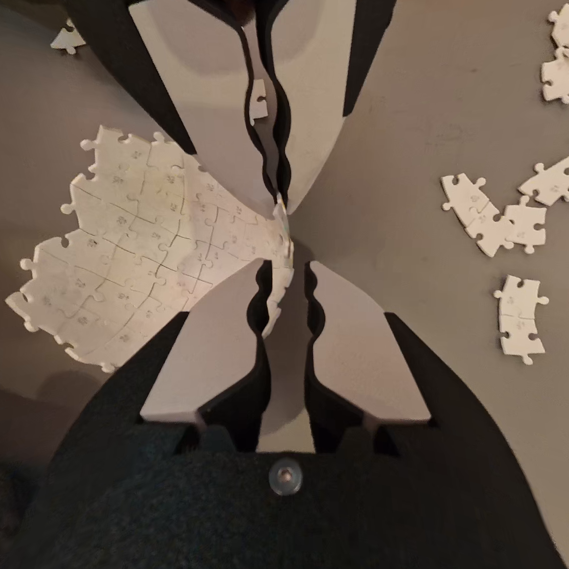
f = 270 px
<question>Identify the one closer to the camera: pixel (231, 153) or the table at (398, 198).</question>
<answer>Pixel (231, 153) is in front.</answer>
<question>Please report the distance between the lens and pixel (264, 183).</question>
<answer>Around 12.0 cm.</answer>
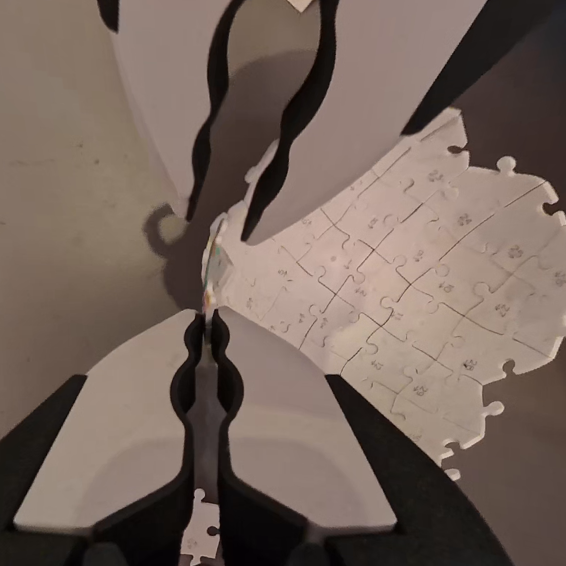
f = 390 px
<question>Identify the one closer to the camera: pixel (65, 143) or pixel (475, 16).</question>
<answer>Pixel (475, 16) is in front.</answer>
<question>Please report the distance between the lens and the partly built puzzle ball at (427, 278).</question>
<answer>Around 19.1 cm.</answer>
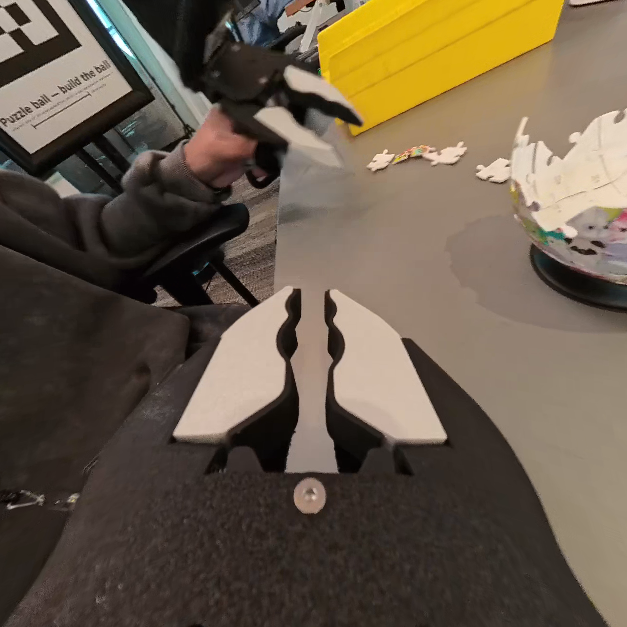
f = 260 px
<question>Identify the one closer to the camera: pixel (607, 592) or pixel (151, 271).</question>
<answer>Pixel (607, 592) is in front.</answer>
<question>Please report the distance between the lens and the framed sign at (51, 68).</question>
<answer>Around 38.6 cm.</answer>
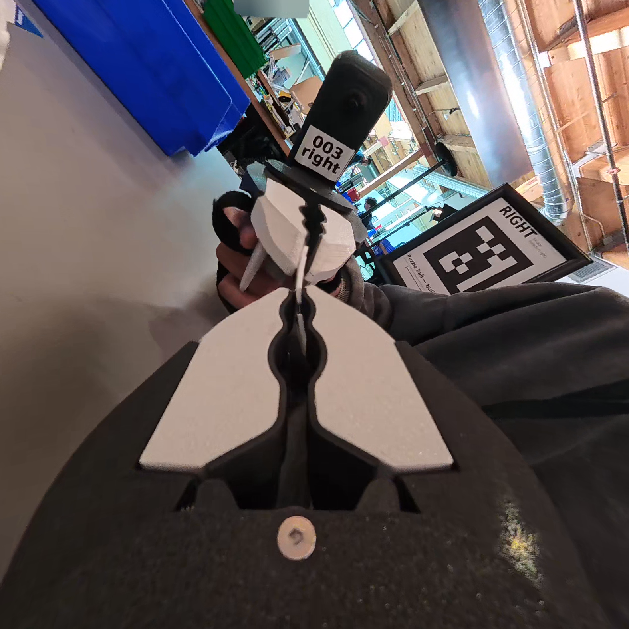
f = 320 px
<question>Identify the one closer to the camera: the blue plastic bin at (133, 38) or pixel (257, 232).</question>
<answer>Pixel (257, 232) is in front.</answer>
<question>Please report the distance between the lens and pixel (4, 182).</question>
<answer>Around 17.1 cm.</answer>
